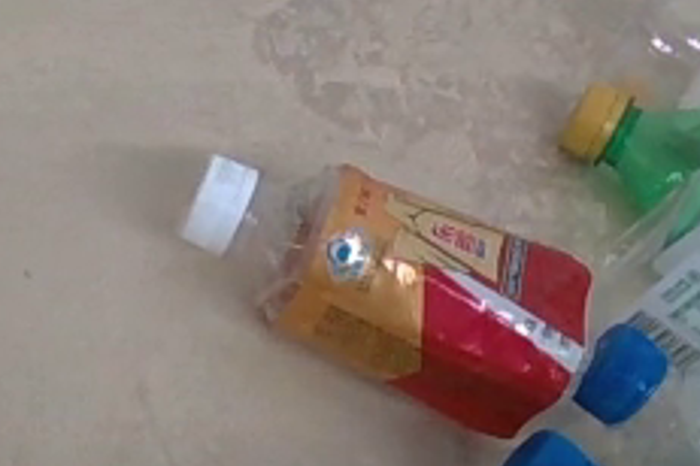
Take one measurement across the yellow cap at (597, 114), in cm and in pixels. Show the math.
True span: about 3.1 cm
Edges: (575, 154), (614, 86)
Apparent span = sqrt((614 - 575)^2 + (154 - 86)^2) = 78 px
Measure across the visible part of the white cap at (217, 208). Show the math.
True span: about 2.9 cm
Edges: (202, 245), (238, 162)
Apparent span = sqrt((238 - 202)^2 + (245 - 162)^2) = 90 px
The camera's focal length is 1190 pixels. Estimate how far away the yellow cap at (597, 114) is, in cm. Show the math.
Depth = focal length * true span / apparent span = 1190 * 3.1 / 78 = 47.3 cm
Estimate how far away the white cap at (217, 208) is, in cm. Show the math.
Depth = focal length * true span / apparent span = 1190 * 2.9 / 90 = 38.3 cm
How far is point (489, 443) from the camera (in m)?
0.403
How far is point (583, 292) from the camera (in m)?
0.375
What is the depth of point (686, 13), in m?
0.496
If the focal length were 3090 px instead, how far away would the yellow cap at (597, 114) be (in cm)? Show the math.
Depth = focal length * true span / apparent span = 3090 * 3.1 / 78 = 122.8 cm
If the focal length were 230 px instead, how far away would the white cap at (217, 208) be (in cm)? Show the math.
Depth = focal length * true span / apparent span = 230 * 2.9 / 90 = 7.4 cm
